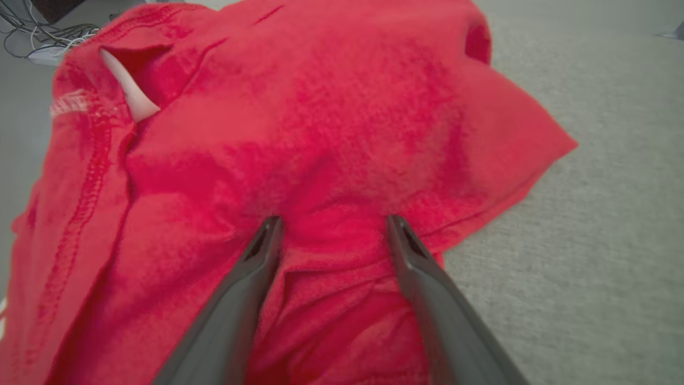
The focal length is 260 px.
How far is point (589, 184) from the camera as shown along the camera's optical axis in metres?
0.109

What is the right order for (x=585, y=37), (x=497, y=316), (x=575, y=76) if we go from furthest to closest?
(x=585, y=37)
(x=575, y=76)
(x=497, y=316)

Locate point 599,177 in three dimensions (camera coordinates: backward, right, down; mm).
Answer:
(-110, 113, -12)

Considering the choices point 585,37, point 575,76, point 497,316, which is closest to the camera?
point 497,316

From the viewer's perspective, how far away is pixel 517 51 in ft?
0.555

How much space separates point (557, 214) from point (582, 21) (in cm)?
20.5

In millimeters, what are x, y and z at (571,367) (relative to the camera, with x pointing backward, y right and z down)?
(-78, 72, 51)

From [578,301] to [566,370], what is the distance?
2.3cm

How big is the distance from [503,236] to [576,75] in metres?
0.129

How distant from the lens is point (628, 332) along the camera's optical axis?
80 mm

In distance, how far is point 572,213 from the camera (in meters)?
0.103

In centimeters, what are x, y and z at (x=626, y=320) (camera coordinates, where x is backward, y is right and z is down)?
(-8.2, 9.5, 3.9)

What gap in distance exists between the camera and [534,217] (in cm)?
10.3

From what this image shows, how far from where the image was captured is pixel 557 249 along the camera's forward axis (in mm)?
96

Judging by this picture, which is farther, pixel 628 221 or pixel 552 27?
pixel 552 27

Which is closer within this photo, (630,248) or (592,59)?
(630,248)

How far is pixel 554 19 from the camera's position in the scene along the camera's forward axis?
198 mm

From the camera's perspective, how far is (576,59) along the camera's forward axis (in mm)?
161

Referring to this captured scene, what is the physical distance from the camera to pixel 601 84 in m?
0.145

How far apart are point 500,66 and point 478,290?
144 millimetres

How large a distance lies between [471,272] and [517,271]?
1.6 cm

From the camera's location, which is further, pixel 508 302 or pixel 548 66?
pixel 548 66

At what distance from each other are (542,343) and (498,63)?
0.158 m
